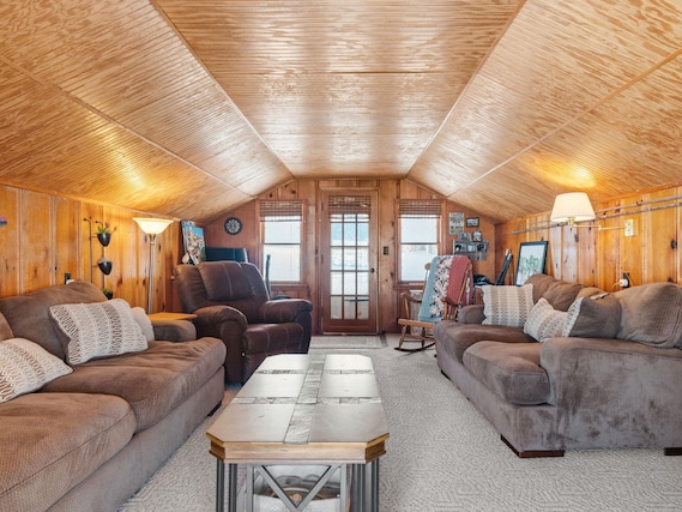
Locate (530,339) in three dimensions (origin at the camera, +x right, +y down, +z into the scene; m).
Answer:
(1.44, 0.64, 3.76)

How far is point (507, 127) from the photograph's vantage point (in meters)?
3.61

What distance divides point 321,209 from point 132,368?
4.60m

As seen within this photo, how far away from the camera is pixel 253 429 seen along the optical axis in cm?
179

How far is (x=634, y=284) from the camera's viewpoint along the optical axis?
3.51 meters

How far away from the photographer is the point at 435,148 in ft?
16.3

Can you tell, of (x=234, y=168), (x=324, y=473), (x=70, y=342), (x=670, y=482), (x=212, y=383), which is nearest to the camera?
(x=324, y=473)

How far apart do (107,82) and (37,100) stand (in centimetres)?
34

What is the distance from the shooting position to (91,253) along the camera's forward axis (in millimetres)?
3978

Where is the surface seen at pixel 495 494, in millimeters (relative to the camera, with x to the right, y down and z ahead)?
(701, 1080, 2236)

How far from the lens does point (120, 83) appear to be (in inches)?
108

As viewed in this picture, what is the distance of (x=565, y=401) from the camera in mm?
2634

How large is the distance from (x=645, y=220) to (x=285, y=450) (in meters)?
3.02

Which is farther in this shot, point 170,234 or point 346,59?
point 170,234

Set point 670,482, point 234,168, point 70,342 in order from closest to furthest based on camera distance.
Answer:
point 670,482, point 70,342, point 234,168

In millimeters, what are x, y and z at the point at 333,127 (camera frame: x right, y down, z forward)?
(-62, -1144, 4436)

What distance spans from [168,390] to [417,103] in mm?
2625

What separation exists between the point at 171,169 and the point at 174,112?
1091mm

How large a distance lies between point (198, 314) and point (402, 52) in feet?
8.39

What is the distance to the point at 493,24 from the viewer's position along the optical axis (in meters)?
2.48

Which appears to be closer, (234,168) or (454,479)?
(454,479)

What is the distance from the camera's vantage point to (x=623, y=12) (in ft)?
6.39

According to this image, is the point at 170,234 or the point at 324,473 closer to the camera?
the point at 324,473
